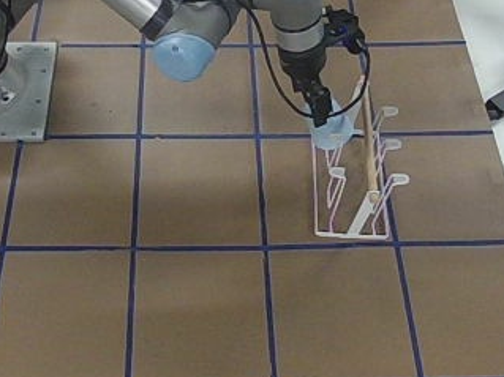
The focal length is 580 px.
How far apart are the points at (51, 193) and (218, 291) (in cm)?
37.1
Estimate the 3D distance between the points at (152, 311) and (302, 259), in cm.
28.3
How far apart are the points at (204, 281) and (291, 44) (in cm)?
43.7
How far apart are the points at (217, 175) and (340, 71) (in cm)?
36.8
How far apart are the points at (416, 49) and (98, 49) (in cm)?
70.2
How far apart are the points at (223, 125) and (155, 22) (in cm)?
45.1
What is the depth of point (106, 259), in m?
1.053
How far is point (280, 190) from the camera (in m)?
1.119
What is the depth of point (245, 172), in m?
1.138
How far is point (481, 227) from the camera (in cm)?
107.4
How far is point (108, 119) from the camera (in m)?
1.201
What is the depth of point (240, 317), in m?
0.999
